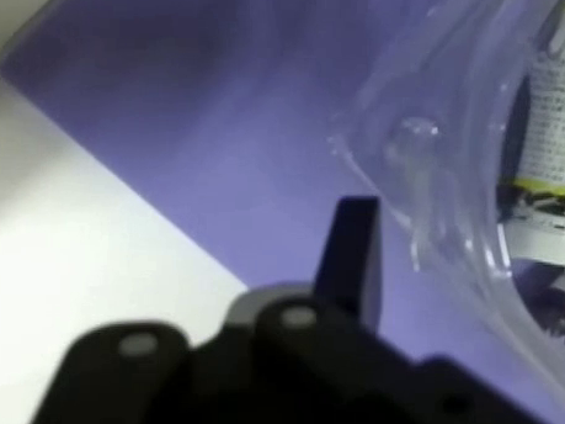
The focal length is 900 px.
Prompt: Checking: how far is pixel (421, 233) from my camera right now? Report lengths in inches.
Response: 9.9 inches.

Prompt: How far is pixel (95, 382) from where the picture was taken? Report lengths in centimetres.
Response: 10.8 centimetres.

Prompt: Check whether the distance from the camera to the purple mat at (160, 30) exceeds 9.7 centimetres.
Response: Yes.

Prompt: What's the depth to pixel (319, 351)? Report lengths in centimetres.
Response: 11.1 centimetres.

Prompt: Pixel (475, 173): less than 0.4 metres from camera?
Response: Yes.

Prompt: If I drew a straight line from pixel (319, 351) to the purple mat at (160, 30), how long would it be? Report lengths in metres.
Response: 0.124 metres.

